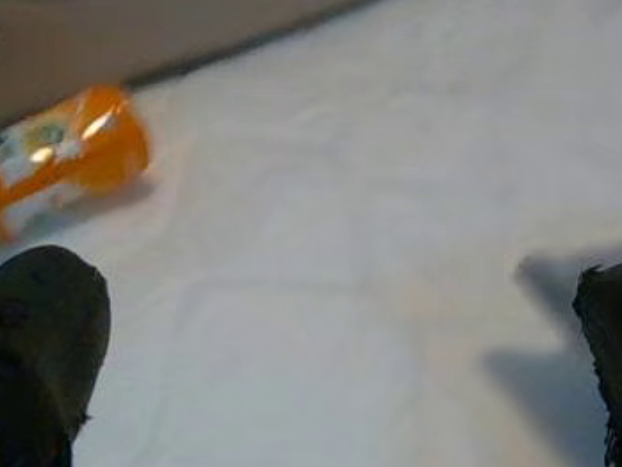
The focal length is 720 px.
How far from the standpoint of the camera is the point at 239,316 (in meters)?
0.346

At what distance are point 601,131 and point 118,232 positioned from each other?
0.326 metres

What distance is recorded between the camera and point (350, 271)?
37.3cm

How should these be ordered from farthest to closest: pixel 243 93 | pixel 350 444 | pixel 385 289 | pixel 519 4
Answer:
pixel 519 4 > pixel 243 93 > pixel 385 289 > pixel 350 444

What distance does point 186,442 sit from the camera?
11.66 inches

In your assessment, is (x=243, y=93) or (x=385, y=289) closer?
(x=385, y=289)

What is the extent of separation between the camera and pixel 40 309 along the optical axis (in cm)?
8.1

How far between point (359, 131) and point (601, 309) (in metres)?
0.383

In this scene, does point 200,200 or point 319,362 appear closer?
point 319,362

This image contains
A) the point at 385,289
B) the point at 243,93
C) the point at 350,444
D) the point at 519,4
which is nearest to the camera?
the point at 350,444

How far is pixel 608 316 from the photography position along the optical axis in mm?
95

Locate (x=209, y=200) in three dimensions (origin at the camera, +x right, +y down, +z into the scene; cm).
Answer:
(-5.8, -1.9, 41.0)

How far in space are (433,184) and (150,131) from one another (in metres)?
0.181

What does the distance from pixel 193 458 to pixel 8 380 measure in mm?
235

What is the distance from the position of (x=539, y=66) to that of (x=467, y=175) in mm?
165

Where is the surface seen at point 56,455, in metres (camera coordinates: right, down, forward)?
(-0.027, 0.023, 0.076)

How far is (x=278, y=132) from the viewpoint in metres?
0.464

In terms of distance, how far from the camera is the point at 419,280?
37.2 centimetres

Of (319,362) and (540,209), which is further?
(540,209)

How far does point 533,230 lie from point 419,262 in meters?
0.075

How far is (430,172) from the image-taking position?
0.443 metres

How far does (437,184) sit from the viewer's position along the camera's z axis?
1.424 feet

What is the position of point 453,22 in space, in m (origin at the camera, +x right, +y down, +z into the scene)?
(0.118, -0.176, 0.599)
